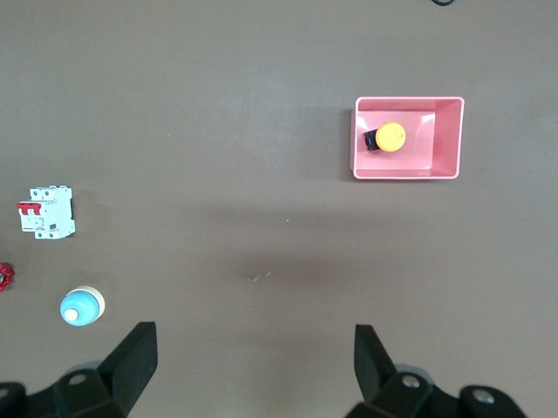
The z-distance from the camera to the yellow button is 17.3 in.
Reaching the pink bin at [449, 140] means the fingers travel 9.9 in right, 4.8 in up and 12.7 in forward.
The gripper is lined up with the yellow button once it moves 6.1 in right and 4.9 in up.
